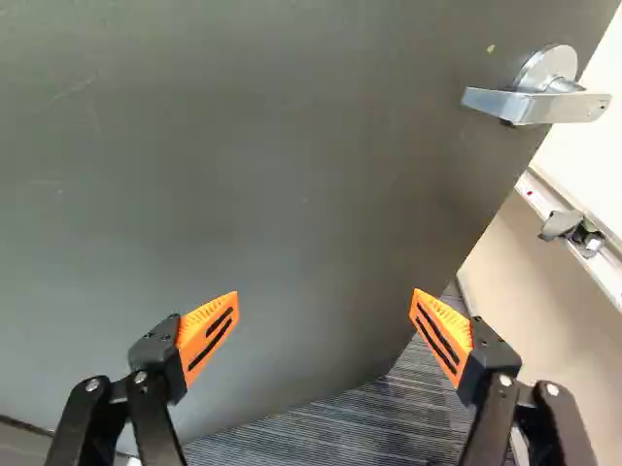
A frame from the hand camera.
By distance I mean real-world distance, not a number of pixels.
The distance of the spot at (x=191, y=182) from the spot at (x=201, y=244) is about 7.7 cm.
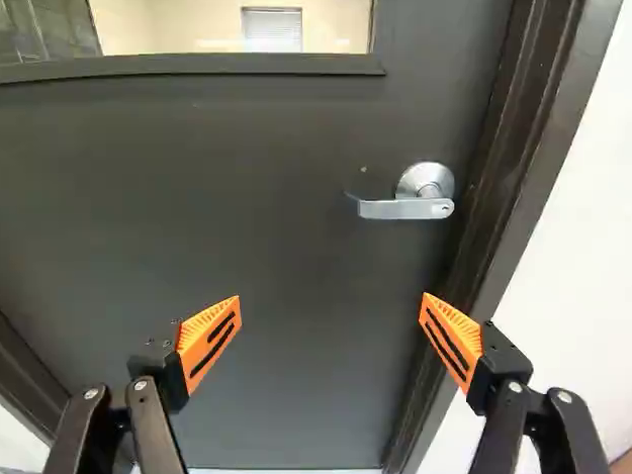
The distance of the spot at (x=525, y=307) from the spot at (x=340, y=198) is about 37.4 cm.
